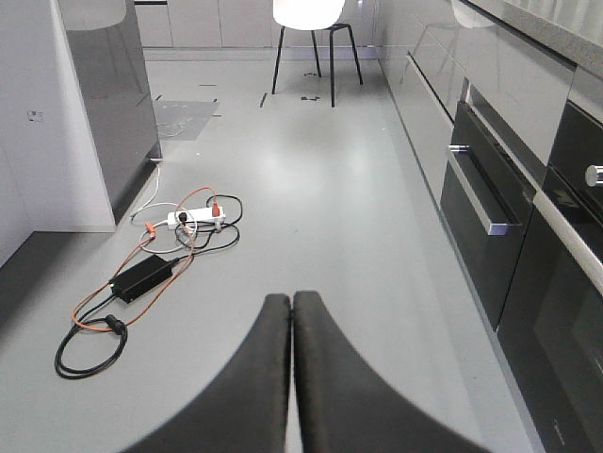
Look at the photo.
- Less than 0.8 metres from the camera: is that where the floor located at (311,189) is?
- no
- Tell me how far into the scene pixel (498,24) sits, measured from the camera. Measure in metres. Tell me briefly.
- The estimated depth of pixel (498,24) from the camera is 1.1 metres.
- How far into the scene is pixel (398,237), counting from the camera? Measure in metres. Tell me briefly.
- Pixel (398,237) lies at roughly 1.7 metres from the camera.
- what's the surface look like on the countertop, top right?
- speckled grey
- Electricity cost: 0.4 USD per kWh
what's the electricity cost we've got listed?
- 0.4 USD per kWh
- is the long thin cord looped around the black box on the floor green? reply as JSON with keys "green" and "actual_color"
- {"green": false, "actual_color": "orange"}
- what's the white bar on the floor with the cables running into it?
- a power strip
